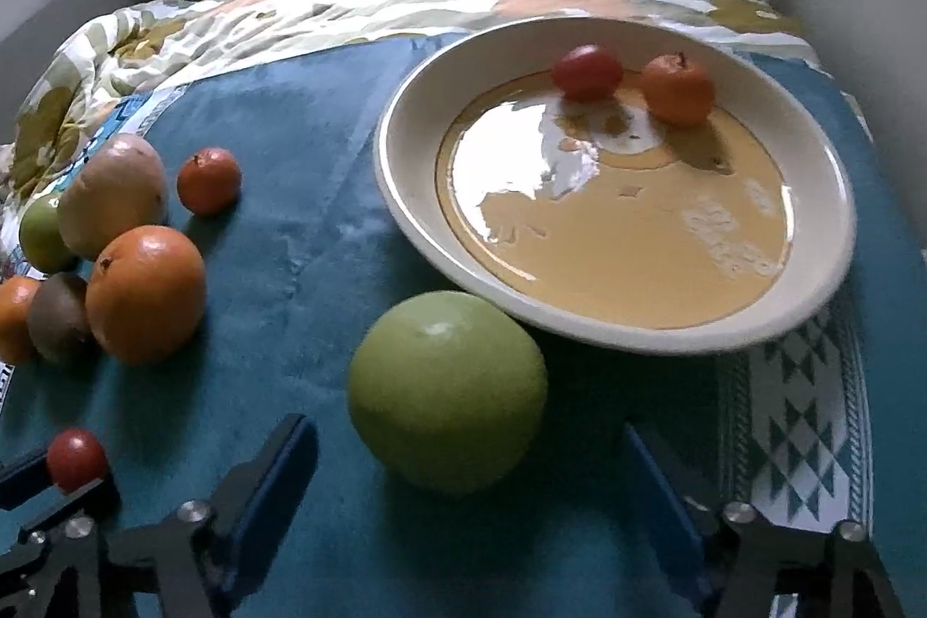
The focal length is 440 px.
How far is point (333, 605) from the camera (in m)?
0.11
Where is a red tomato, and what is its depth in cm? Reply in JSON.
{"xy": [585, 71], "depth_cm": 18.6}
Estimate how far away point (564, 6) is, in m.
0.64
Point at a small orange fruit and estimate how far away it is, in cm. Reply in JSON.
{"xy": [677, 89], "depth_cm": 16.8}
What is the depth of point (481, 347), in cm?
9.9
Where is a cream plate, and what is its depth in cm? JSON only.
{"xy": [821, 274], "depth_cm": 11.0}
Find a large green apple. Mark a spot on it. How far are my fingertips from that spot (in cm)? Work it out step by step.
Where the fingertips would meet: pixel (466, 425), depth ≈ 12.9 cm
Large green apple: pixel (448, 392), depth ≈ 9.5 cm
Ahead = object depth - fingertip depth = 9.5 - 12.9 = -3.4 cm
Right of the fingertips ≈ -0.4 cm
Down from the fingertips ≈ -1.7 cm
Straight-line distance = √(ahead² + right² + down²) = √((-3.4)² + (-0.4)² + (-1.7)²) = 3.8 cm
